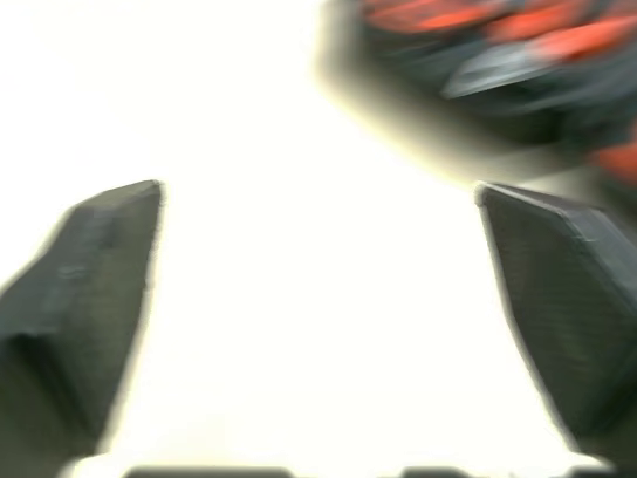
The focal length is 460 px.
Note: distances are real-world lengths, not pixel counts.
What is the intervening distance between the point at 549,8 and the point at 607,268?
0.830 feet

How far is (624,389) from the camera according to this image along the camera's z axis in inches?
2.44

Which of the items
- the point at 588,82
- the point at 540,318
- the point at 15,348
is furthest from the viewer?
the point at 588,82

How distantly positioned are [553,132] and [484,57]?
0.054 meters

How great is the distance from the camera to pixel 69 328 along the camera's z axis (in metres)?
0.058

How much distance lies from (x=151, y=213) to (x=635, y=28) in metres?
0.274

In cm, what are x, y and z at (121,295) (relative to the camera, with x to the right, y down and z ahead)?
(-3.2, 0.9, 7.3)

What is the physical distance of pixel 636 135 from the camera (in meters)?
0.197

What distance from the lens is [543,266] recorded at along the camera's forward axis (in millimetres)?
76

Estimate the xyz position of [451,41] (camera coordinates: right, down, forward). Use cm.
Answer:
(7.1, -10.7, 24.7)

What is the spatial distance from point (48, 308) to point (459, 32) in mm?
250

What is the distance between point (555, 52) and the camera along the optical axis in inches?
9.38

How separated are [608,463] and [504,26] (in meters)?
0.244

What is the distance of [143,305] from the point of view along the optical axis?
0.084 meters

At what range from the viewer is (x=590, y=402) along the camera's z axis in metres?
0.067

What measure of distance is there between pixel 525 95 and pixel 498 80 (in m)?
0.015

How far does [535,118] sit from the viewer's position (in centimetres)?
21.7

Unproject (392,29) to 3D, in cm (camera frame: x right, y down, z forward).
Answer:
(4.1, -11.6, 25.3)

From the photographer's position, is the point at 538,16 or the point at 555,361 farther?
the point at 538,16

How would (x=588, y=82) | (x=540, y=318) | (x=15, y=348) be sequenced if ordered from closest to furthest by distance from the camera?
(x=15, y=348), (x=540, y=318), (x=588, y=82)

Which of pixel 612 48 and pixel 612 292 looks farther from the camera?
pixel 612 48

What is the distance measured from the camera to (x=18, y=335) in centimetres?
5.4
